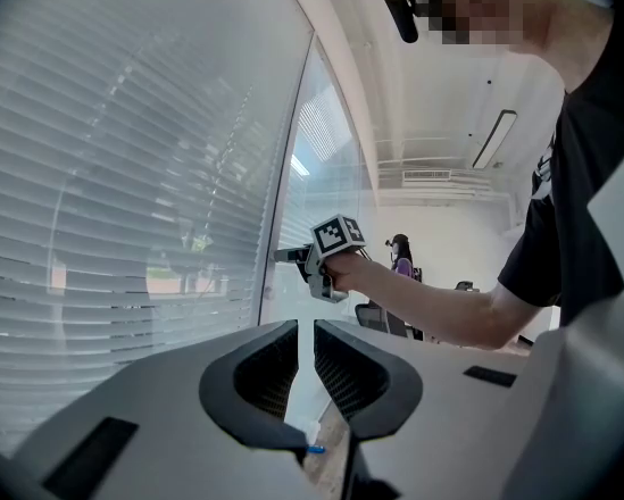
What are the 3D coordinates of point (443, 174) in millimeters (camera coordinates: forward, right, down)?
(2263, 2160, -1190)

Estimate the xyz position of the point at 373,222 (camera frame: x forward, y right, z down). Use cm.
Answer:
(235.1, 87.5, -38.9)

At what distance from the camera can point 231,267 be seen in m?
0.315

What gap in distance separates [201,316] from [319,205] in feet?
1.773

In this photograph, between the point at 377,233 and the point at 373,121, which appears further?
the point at 377,233

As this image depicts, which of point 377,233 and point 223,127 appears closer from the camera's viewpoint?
point 223,127

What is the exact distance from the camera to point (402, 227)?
3.203 m

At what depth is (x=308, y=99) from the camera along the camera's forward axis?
49.9 cm

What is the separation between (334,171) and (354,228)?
1.912 ft

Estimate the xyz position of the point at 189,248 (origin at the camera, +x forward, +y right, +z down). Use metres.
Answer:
(0.237, -0.195, 0.000)

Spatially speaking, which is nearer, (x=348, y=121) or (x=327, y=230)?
(x=327, y=230)

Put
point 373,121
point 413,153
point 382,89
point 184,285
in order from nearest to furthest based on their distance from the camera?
point 184,285 → point 382,89 → point 373,121 → point 413,153

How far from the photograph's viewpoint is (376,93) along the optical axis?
1.604 meters

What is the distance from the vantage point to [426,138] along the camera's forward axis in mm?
2070

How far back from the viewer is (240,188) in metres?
0.312

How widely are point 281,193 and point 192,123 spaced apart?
0.251m

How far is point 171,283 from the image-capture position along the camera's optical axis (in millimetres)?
214

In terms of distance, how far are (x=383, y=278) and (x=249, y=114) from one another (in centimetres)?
43.2

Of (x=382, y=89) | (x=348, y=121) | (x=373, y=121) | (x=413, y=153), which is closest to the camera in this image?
(x=348, y=121)

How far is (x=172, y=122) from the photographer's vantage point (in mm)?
171

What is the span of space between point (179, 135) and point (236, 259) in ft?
0.800

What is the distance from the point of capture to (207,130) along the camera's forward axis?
0.743ft

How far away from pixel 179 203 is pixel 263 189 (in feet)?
0.628
